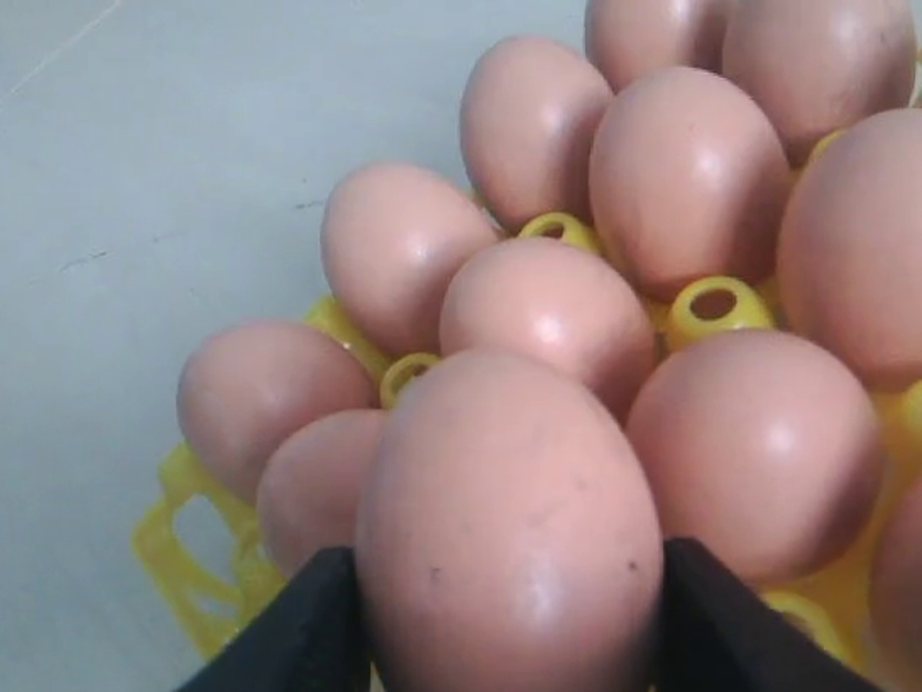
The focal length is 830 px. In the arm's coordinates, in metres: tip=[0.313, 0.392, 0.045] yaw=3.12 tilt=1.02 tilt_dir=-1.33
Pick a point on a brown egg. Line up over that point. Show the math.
Brown egg: pixel (510, 567)
Spot straight below the gripper: (507, 607)
Offset right in the picture ~ 0.010 m
Offset up in the picture ~ -0.006 m (measured in the arm's xy plane; from this camera angle, the point appears above the landing spot)
Picture right, in the arm's axes = (cos(yaw), sin(yaw)) = (cos(3.12), sin(3.12)) = (-1.000, 0.022)
Picture up, in the arm's axes = (-sin(yaw), cos(yaw)) = (-0.022, -1.000)
Move = offset right * picture right + offset up * picture up = 0.010 * (-1.000, 0.022) + (-0.006) * (-0.022, -1.000) = (-0.010, 0.006) m
Goal = tip + move = (0.313, 0.392) + (-0.010, 0.006) = (0.303, 0.398) m
Distance to move = sqrt((-0.010)**2 + 0.006**2) = 0.012 m
Lined up to begin with (within 0.02 m)? 0.012 < 0.02, so yes
